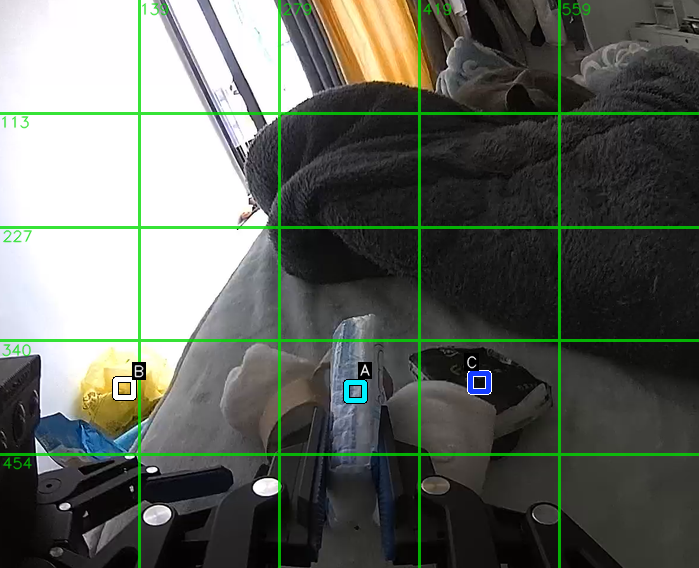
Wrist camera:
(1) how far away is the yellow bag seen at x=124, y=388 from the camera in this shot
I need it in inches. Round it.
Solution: About 37in.
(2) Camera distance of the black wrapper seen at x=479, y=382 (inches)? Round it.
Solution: Estimated at 7in.
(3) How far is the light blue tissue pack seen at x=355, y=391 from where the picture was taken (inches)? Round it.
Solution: It's roughly 5in from the lens.
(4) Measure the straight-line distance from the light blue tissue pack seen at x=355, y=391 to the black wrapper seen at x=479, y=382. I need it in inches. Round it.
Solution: approx 3in
